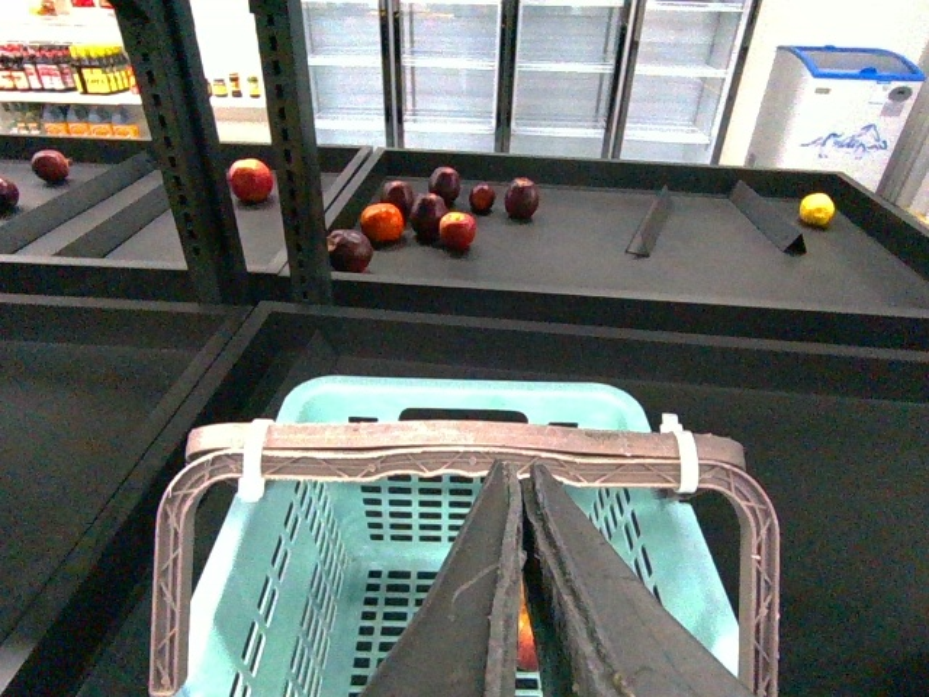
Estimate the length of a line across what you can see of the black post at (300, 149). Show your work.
Physical span ≈ 4.9 cm
Endpoints: (278, 153), (316, 147)
Span in pixels = sqrt((316 - 278)^2 + (153 - 147)^2) = 38 px
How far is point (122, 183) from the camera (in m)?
1.486
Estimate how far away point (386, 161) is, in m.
1.508
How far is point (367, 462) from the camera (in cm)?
26.6
